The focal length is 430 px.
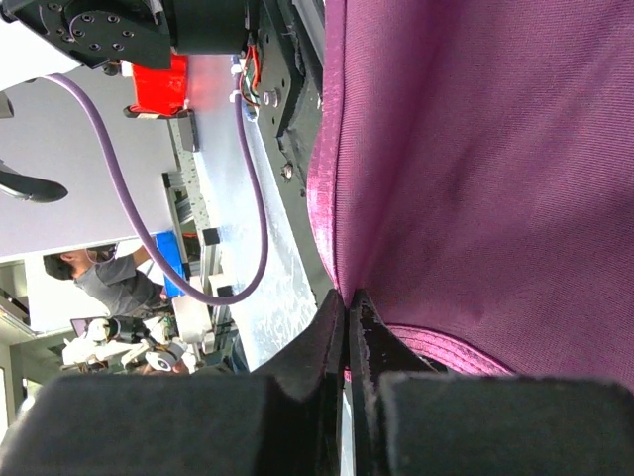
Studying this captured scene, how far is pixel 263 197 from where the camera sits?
42.8 centimetres

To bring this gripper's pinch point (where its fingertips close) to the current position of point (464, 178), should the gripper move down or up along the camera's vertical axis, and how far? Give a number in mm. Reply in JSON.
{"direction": "up", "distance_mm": 40}

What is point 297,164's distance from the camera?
31.5 centimetres

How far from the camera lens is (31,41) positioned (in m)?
0.287

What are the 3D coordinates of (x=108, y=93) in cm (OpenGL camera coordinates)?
(-102.8, 71.4, -220.6)

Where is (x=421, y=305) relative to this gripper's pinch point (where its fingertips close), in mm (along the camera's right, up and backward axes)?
(29, -6, -14)

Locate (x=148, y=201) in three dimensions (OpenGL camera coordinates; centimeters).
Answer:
(-84.3, 18.1, -222.5)

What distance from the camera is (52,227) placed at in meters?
2.055

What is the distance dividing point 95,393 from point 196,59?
68.3 cm

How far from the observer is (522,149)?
0.127 m

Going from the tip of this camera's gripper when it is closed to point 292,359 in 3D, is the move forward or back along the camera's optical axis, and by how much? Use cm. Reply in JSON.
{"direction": "back", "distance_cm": 6.5}

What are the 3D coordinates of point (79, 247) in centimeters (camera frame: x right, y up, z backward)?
(-109.7, -4.5, -207.3)

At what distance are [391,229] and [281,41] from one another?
19.6 cm

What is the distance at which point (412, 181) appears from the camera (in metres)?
0.149

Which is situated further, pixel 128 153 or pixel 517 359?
pixel 128 153

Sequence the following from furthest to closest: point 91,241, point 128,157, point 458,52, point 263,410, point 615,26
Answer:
point 128,157 > point 91,241 > point 458,52 > point 615,26 > point 263,410

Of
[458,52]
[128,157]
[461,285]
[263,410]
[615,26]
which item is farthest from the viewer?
[128,157]

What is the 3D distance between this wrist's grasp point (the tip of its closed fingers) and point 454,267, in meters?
0.041

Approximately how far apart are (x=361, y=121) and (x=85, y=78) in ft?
8.133

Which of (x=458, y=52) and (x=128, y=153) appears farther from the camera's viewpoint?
(x=128, y=153)

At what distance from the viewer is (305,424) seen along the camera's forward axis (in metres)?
0.048

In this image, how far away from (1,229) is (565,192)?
2.393 m

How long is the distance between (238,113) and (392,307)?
326 mm

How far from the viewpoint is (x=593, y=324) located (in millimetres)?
117

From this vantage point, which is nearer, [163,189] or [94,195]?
[94,195]

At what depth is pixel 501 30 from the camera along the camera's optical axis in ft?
0.402

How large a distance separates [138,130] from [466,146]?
93.57 inches
